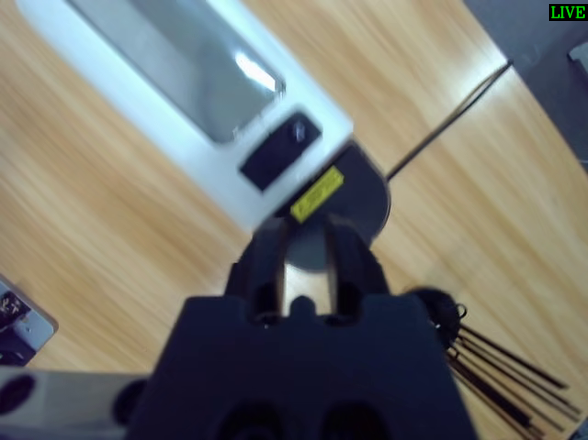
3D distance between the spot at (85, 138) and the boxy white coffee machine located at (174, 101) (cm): 27.2
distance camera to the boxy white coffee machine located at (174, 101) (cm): 14.1
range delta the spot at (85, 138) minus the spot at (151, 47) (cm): 18.9
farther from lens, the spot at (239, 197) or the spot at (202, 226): spot at (202, 226)
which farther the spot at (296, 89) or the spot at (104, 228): spot at (104, 228)
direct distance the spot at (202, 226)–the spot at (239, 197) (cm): 22.2
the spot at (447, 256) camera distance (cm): 40.5
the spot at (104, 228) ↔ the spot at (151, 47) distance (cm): 27.8
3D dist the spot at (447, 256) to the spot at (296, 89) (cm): 35.7
